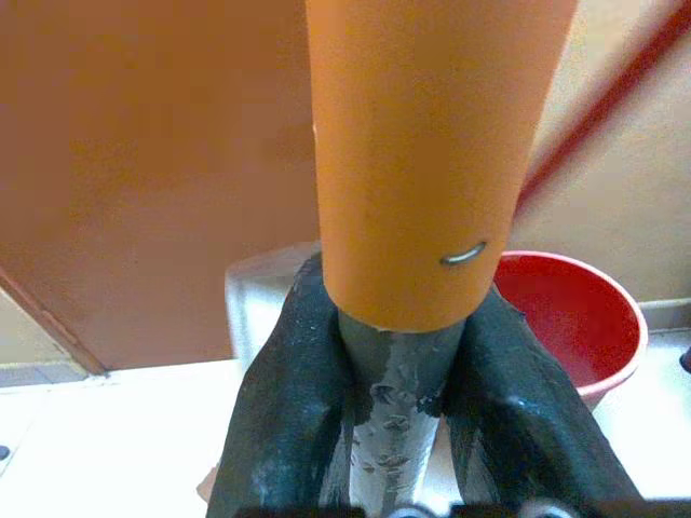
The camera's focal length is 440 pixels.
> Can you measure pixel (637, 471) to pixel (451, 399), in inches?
About 33.4 inches
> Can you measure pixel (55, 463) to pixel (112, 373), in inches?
About 7.9 inches
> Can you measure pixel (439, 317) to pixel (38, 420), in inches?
About 46.2 inches
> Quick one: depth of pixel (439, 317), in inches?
About 2.4 inches
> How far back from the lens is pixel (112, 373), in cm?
About 100.4 centimetres
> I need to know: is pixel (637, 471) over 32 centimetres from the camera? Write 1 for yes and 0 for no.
1
